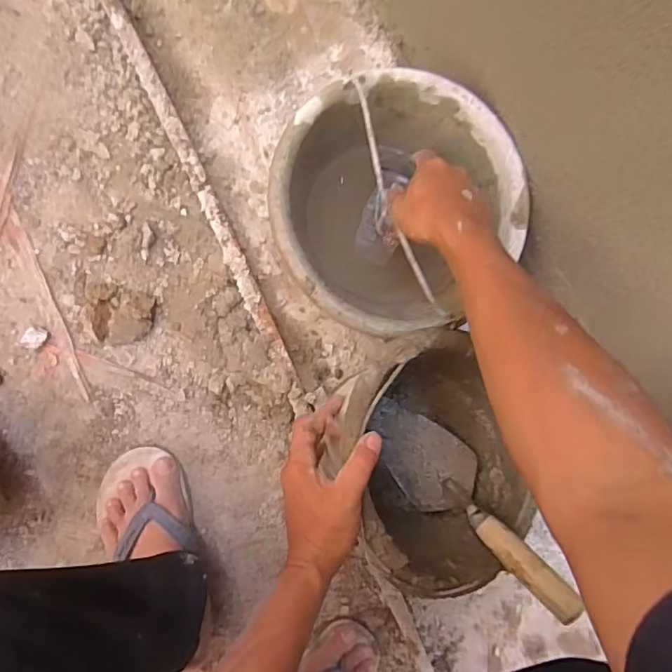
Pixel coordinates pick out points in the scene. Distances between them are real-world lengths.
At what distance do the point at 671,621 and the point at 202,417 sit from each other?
545 millimetres

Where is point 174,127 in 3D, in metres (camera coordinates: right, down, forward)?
(-0.193, -0.249, 0.602)

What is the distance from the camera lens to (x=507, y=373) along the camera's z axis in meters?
0.34

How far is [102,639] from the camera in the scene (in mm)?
374

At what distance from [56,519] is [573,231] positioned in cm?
68.1

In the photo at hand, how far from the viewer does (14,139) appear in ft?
1.99

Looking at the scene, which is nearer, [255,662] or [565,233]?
[255,662]

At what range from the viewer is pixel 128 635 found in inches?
16.13

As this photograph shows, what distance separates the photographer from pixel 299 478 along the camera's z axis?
44.6cm

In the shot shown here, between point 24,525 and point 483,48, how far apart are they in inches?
29.72

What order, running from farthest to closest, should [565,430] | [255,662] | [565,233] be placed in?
1. [565,233]
2. [255,662]
3. [565,430]

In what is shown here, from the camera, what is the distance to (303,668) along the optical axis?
652 mm

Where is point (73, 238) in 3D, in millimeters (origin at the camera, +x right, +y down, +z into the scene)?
(-325, -121, 624)

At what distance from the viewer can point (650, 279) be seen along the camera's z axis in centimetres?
41.6

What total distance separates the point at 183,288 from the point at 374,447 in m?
0.35

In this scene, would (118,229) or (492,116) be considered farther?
(118,229)

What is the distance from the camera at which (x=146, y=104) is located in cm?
62.0

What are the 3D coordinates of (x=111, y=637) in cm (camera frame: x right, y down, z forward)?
(-17.2, 23.1, 38.6)

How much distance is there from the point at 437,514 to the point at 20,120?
2.258ft

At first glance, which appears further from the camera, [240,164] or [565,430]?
[240,164]

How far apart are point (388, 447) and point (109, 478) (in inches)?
13.57

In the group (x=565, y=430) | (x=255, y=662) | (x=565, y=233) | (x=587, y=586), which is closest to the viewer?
(x=587, y=586)

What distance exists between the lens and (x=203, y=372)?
0.65 meters
